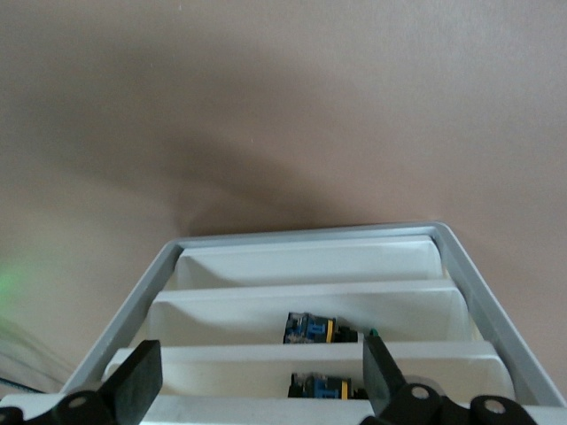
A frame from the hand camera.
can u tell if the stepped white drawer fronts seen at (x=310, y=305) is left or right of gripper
right
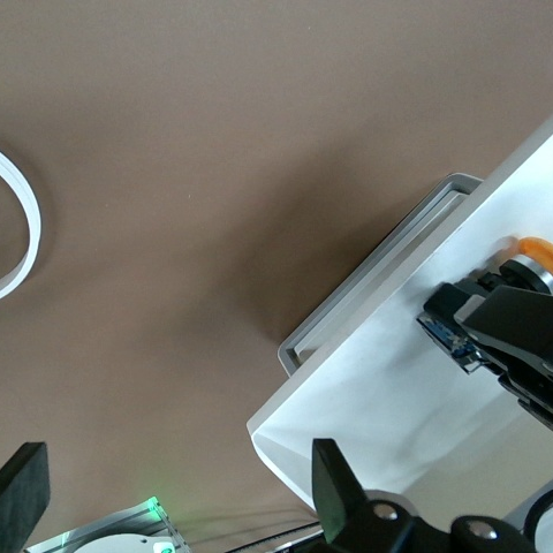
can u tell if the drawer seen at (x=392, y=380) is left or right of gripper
right
